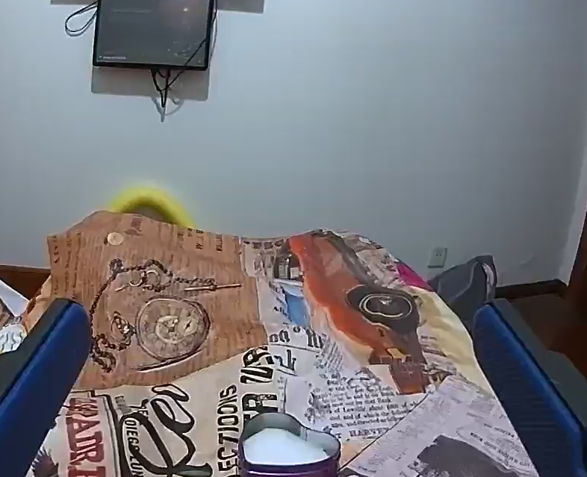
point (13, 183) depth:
1439 mm
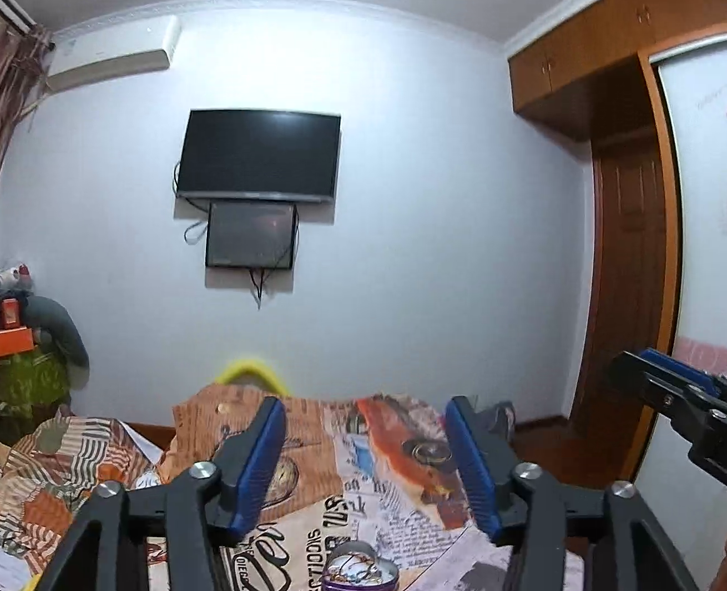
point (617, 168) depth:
1624 mm
